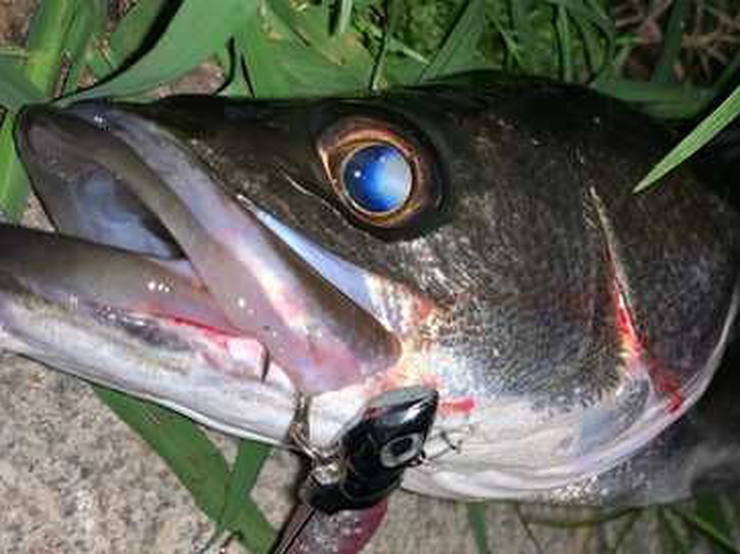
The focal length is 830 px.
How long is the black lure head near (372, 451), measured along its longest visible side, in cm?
3

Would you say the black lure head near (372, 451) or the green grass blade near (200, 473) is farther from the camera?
green grass blade

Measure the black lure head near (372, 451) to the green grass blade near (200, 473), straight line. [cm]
7

